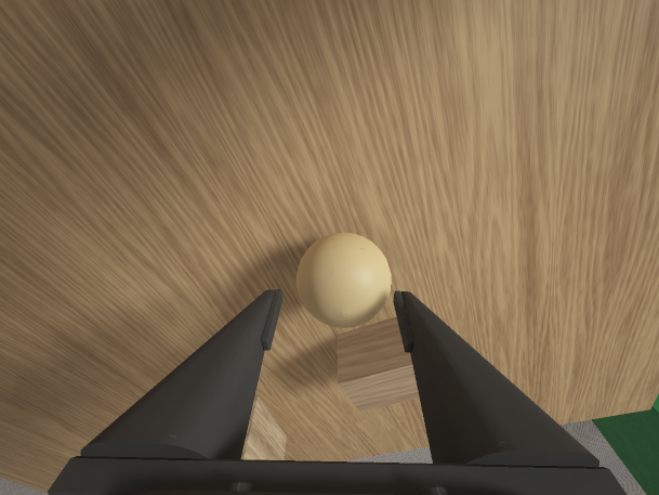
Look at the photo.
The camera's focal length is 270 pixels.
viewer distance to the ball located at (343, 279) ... 103 mm
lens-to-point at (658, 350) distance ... 185 mm
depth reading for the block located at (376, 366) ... 148 mm
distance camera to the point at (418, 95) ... 101 mm
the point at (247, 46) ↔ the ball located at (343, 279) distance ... 90 mm
